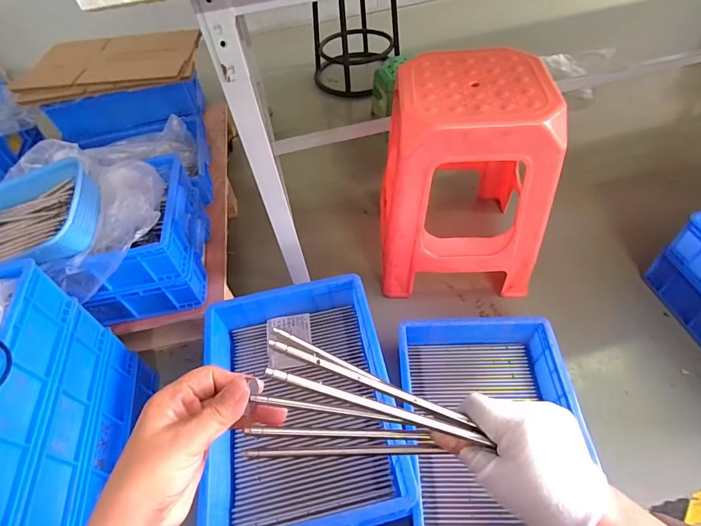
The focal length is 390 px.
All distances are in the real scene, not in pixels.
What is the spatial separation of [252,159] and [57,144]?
0.477 m

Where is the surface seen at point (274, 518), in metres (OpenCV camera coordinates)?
(-0.116, 0.389, 0.593)

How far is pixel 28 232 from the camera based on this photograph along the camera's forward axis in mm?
719

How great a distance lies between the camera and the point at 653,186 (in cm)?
114.1

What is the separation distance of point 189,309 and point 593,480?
78.7 centimetres

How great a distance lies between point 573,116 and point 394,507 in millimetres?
1414

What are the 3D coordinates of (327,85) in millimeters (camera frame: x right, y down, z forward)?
(-96, -751, 1645)

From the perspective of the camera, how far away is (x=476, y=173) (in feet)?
3.589

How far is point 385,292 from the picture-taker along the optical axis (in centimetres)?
97.0

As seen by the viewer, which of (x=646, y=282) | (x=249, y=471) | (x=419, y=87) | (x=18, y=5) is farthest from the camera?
(x=18, y=5)

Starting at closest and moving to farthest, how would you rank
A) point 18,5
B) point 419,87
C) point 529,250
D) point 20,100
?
point 419,87
point 529,250
point 20,100
point 18,5

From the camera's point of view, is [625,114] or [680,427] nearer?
[680,427]

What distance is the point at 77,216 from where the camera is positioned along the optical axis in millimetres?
680

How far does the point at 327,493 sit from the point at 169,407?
44.0 centimetres

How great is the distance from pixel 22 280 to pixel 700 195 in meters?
1.466

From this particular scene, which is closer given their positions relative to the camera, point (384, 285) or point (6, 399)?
point (6, 399)

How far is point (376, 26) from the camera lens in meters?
1.604

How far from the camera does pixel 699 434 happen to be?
2.396ft

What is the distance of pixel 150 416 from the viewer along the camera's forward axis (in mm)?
275

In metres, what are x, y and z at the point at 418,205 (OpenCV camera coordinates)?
(0.133, -0.113, 0.762)

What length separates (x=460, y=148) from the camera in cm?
65.8

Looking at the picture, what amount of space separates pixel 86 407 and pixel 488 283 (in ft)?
2.841

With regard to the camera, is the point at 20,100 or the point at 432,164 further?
the point at 20,100
